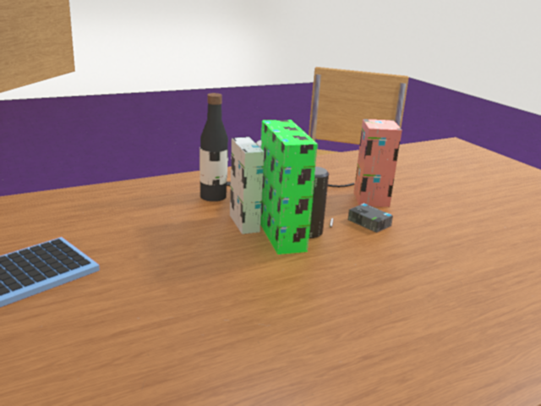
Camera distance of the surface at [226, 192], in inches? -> About 49.9 in.
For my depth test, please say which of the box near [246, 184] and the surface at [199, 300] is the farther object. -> The box near [246, 184].
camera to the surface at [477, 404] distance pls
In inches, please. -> About 27.1 in.
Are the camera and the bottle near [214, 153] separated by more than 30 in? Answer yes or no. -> Yes.
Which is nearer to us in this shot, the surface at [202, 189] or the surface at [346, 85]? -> The surface at [202, 189].
